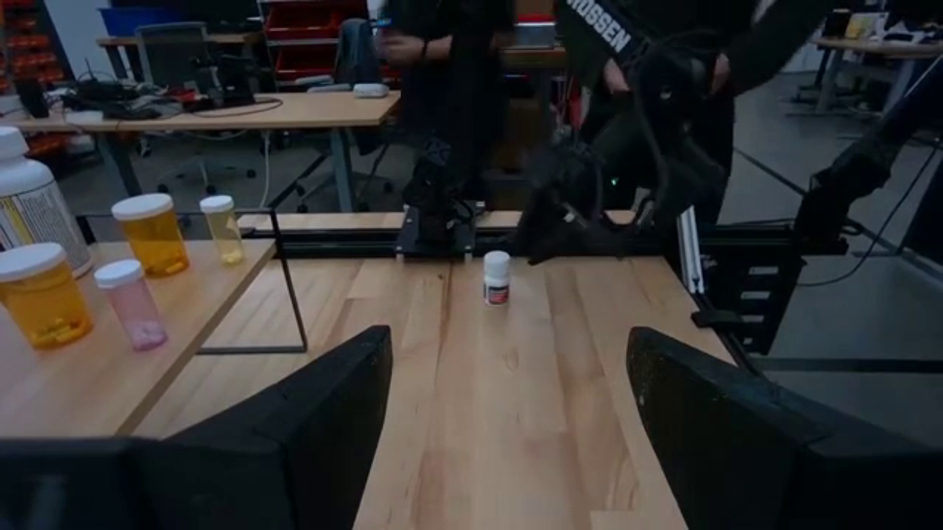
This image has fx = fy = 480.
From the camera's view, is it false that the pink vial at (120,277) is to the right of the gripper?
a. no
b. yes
b.

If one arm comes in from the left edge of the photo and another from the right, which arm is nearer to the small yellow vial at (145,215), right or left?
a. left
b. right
a.

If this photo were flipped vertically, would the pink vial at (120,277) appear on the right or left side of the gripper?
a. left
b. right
a.

